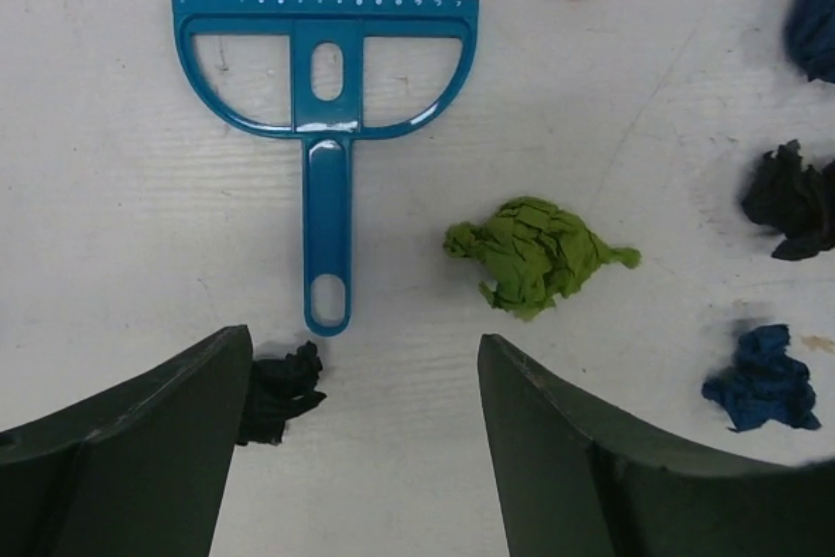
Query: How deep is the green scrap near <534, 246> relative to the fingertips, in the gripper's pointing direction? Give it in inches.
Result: 2.2in
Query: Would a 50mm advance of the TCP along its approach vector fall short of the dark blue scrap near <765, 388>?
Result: no
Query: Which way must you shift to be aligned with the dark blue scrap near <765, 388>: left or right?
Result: right
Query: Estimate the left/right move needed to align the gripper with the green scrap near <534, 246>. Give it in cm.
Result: right by 6.0cm
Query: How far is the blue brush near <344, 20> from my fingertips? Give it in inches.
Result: 4.7in
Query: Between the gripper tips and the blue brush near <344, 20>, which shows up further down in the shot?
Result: the gripper tips
